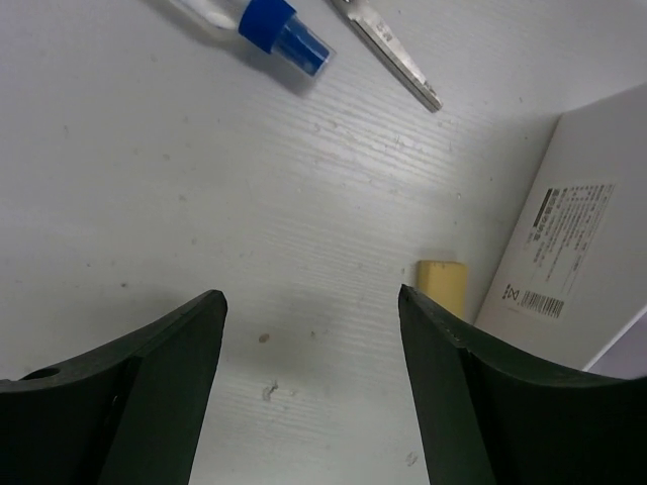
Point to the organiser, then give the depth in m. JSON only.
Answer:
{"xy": [596, 131], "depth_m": 0.190}

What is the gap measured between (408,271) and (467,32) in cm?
13.0

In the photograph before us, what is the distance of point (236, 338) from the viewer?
0.647ft

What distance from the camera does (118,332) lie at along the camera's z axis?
0.612ft

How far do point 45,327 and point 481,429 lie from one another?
0.190 meters

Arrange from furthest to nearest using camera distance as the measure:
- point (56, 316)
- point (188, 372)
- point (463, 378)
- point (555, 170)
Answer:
1. point (555, 170)
2. point (56, 316)
3. point (188, 372)
4. point (463, 378)

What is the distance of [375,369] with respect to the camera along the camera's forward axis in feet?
0.697

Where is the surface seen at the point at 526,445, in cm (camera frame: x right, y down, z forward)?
(2.9, 2.9, 5.8)

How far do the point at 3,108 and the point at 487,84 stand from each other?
0.761 ft

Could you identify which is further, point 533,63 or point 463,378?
point 533,63

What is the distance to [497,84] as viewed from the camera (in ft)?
0.703

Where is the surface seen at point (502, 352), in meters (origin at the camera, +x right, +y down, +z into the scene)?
(0.038, 0.023, 0.085)

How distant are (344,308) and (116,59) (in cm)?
15.9

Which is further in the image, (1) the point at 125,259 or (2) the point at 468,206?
(2) the point at 468,206

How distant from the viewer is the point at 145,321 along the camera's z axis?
18.8 cm

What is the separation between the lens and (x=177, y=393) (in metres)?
0.102

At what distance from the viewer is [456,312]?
0.206 meters

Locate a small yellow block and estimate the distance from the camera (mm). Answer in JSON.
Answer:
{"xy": [443, 286], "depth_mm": 204}

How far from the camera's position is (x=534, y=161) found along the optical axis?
22.2 centimetres
